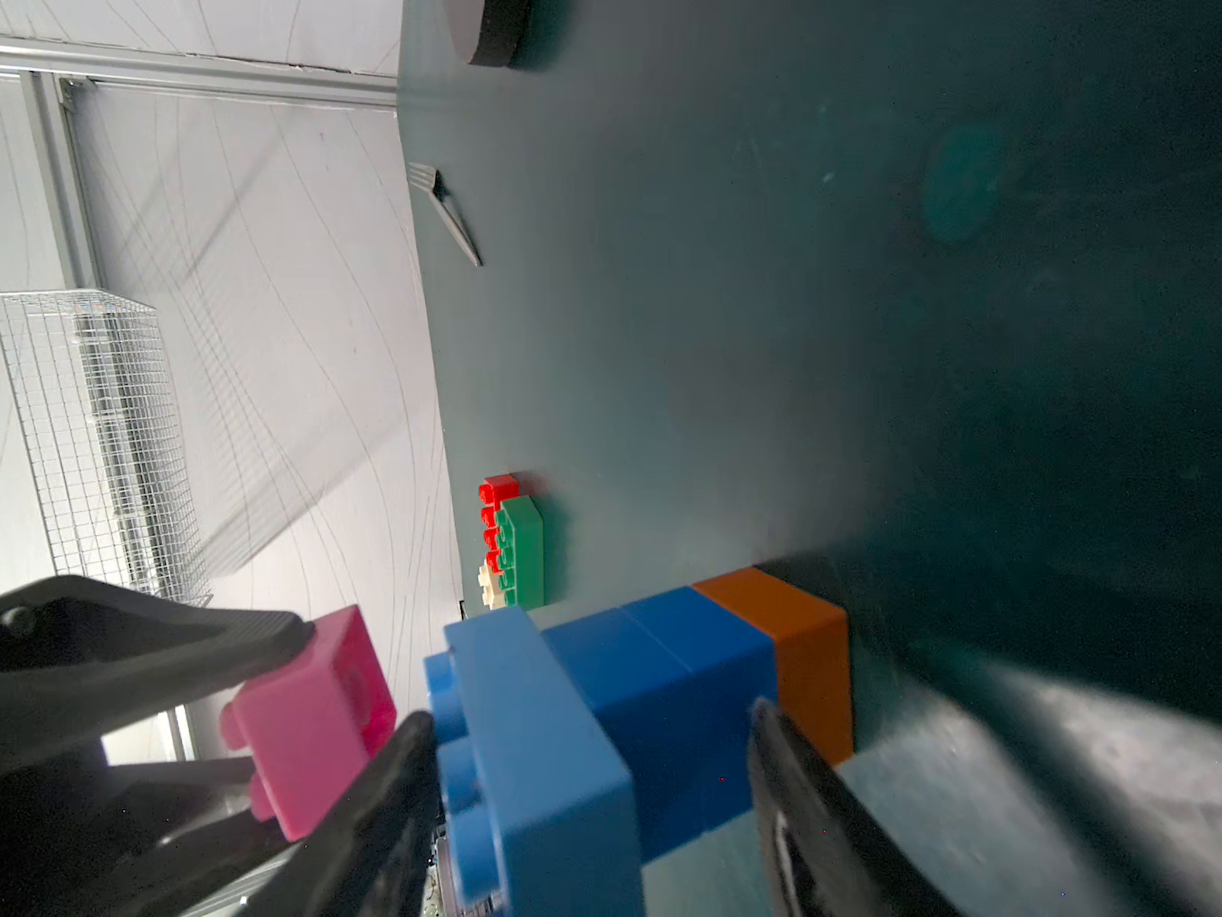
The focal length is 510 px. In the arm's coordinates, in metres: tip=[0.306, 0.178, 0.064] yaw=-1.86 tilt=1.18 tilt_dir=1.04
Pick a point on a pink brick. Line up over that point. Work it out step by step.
Pink brick: at (313, 717)
Where the gripper would land: (812, 668)
Offset right in the image ≈ -0.027 m
Offset up in the image ≈ 0.000 m
Image right, in the arm's axes = (cos(yaw), sin(yaw)) = (cos(-1.86), sin(-1.86)) = (-0.285, -0.958)
Image up, in the arm's axes = (-sin(yaw), cos(yaw)) = (0.958, -0.285)
Move = offset right × image right + offset up × image up = -0.027 × (-0.285, -0.958) + 0.000 × (0.958, -0.285) = (0.008, 0.026) m
Target = tip + move = (0.306, 0.178) + (0.008, 0.026) = (0.314, 0.204) m
Length of the move = √(0.008² + 0.026²) = 0.027 m
Lined up already (within 0.02 m)? 0.027 ≥ 0.02, so no
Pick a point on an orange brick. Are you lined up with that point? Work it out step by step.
Orange brick: at (802, 622)
Where the gripper would land: (812, 668)
Offset right in the image ≈ 0.005 m
Offset up in the image ≈ 0.016 m
Image right, in the arm's axes = (cos(yaw), sin(yaw)) = (cos(-1.86), sin(-1.86)) = (-0.285, -0.958)
Image up, in the arm's axes = (-sin(yaw), cos(yaw)) = (0.958, -0.285)
Move = offset right × image right + offset up × image up = 0.005 × (-0.285, -0.958) + 0.016 × (0.958, -0.285) = (0.014, -0.009) m
Target = tip + move = (0.306, 0.178) + (0.014, -0.009) = (0.320, 0.169) m
Length of the move = √(0.014² + (-0.009)²) = 0.017 m
Lined up (within 0.02 m)? 0.017 < 0.02, so yes
